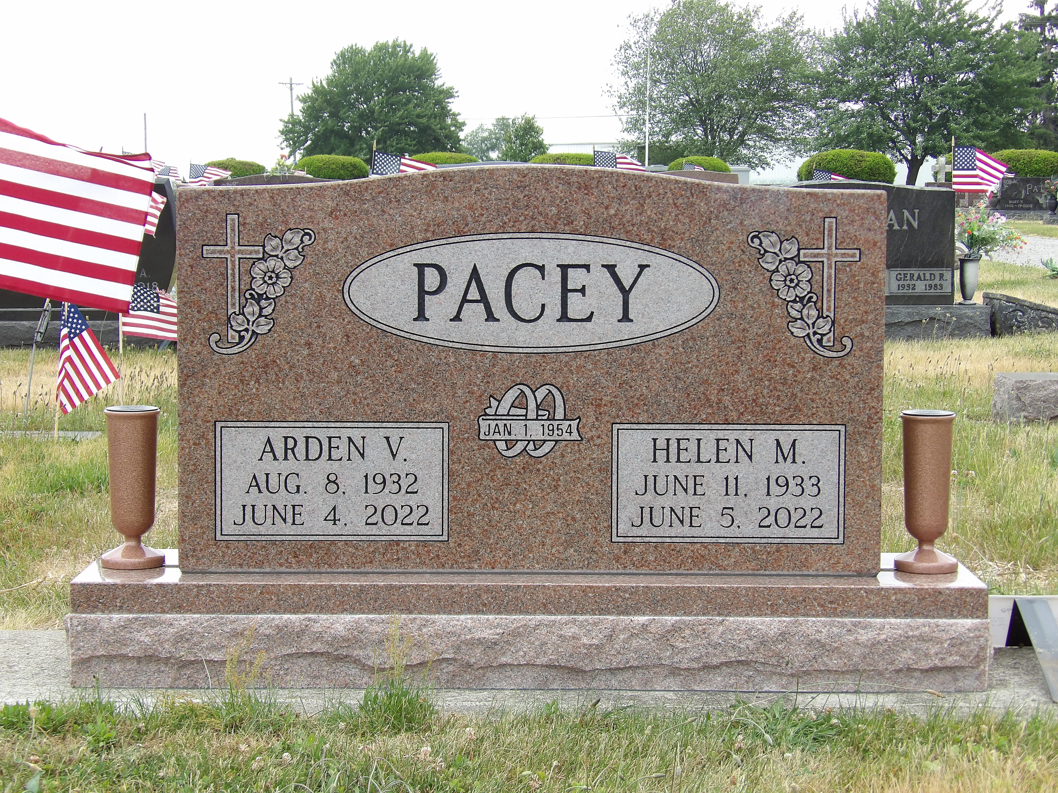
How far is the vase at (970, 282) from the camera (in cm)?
1071.0
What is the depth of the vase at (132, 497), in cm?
347.8
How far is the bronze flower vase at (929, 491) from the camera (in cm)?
344.1
